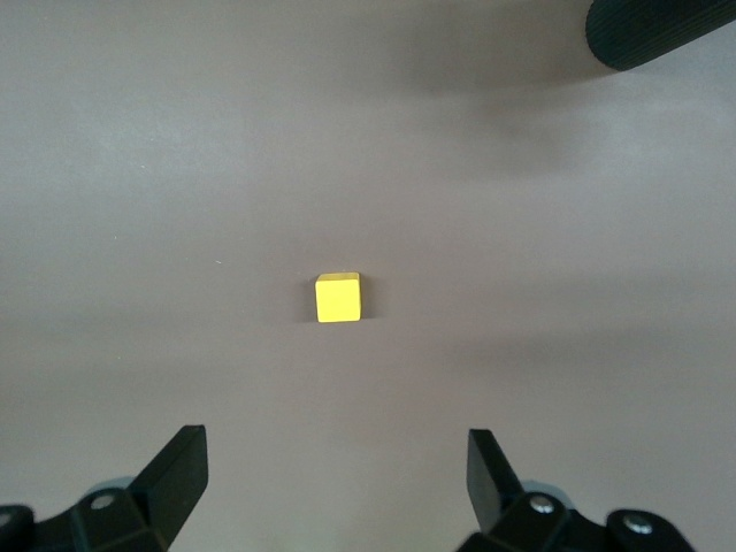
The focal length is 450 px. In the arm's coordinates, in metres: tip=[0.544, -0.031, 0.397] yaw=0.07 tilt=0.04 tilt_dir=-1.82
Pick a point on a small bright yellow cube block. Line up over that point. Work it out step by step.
Small bright yellow cube block: at (338, 288)
Spot straight below the gripper: (363, 275)
Gap right in the image ≈ -0.027 m
Gap up in the image ≈ -0.006 m
Image right, in the arm's axes = (cos(yaw), sin(yaw)) = (cos(0.07), sin(0.07)) = (0.998, 0.070)
Image up, in the arm's axes = (-sin(yaw), cos(yaw)) = (-0.070, 0.998)
Move = gap right × image right + gap up × image up = -0.027 × (0.998, 0.070) + (-0.006) × (-0.070, 0.998) = (-0.027, -0.008) m
New position = tip + move = (0.544, -0.031) + (-0.027, -0.008) = (0.517, -0.039) m
Length of the move = √((-0.027)² + (-0.008)²) = 0.028 m
Lined up before moving (within 0.02 m)? 0.028 ≥ 0.02, so no
